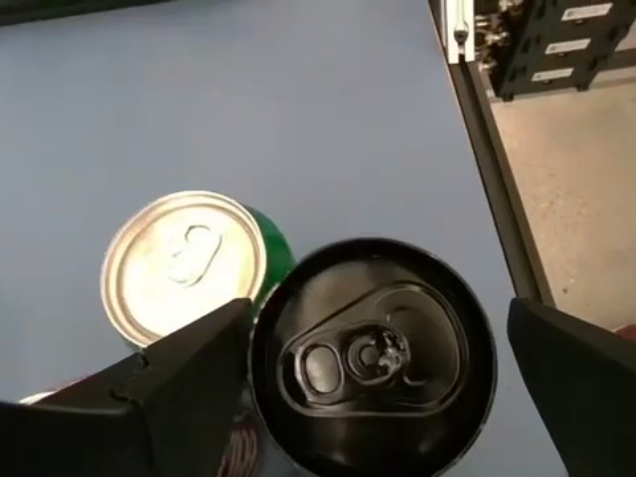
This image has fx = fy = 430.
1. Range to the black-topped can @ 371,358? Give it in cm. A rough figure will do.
10
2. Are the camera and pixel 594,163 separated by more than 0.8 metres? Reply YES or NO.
YES
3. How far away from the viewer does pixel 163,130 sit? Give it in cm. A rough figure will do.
32
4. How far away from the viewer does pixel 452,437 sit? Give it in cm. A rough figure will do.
9
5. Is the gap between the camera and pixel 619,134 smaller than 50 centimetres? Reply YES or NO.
NO
